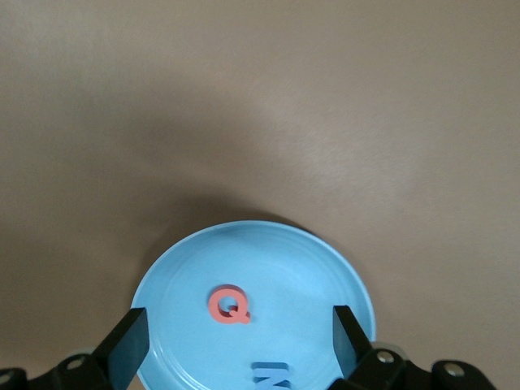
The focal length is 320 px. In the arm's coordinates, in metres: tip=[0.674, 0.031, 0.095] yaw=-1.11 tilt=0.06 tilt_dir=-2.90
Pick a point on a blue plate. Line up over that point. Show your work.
Blue plate: at (268, 260)
Going straight down, the gripper lands at: (248, 251)
Offset right in the image ≈ 0.017 m
Offset up in the image ≈ -0.009 m
Image right, in the arm's axes = (cos(yaw), sin(yaw)) = (cos(-1.11), sin(-1.11)) = (0.445, -0.896)
Image up, in the arm's axes = (-sin(yaw), cos(yaw)) = (0.896, 0.445)
Move = offset right · image right + offset up · image up = 0.017 · (0.445, -0.896) + (-0.009) · (0.896, 0.445) = (0.000, -0.019) m
New position = tip + move = (0.674, 0.031) + (0.000, -0.019) = (0.674, 0.012) m
Distance to move = √(0.000² + (-0.019)²) = 0.019 m
Lined up before the move (within 0.02 m)? 0.019 < 0.02, so yes
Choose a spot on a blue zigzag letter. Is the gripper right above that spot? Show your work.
Blue zigzag letter: at (272, 376)
Going straight down, the gripper lands at: (248, 251)
Offset right in the image ≈ 0.019 m
Offset up in the image ≈ -0.114 m
Image right, in the arm's axes = (cos(yaw), sin(yaw)) = (cos(-1.11), sin(-1.11)) = (0.445, -0.896)
Image up, in the arm's axes = (-sin(yaw), cos(yaw)) = (0.896, 0.445)
Move = offset right · image right + offset up · image up = 0.019 · (0.445, -0.896) + (-0.114) · (0.896, 0.445) = (-0.094, -0.068) m
New position = tip + move = (0.674, 0.031) + (-0.094, -0.068) = (0.580, -0.037) m
Distance to move = √((-0.094)² + (-0.068)²) = 0.116 m
Lined up (within 0.02 m)? 0.116 ≥ 0.02, so no
